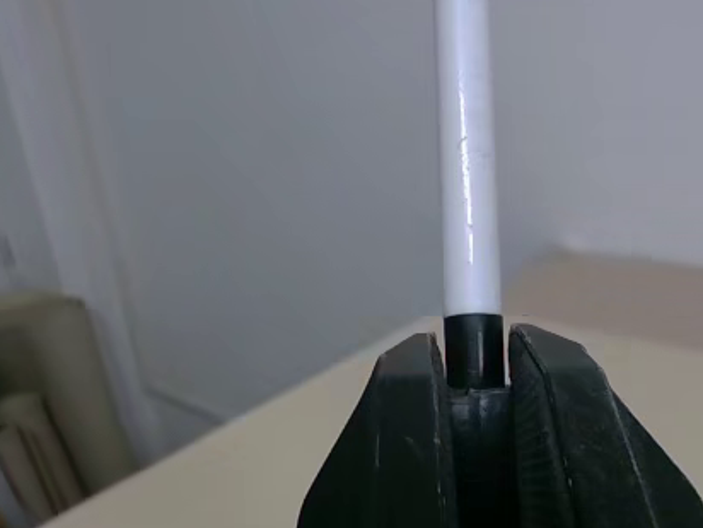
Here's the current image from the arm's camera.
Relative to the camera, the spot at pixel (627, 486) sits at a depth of 6 cm.
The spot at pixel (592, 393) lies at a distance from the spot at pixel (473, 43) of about 6 cm.
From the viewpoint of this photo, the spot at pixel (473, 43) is 10 cm away.
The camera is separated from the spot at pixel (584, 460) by 6 cm.
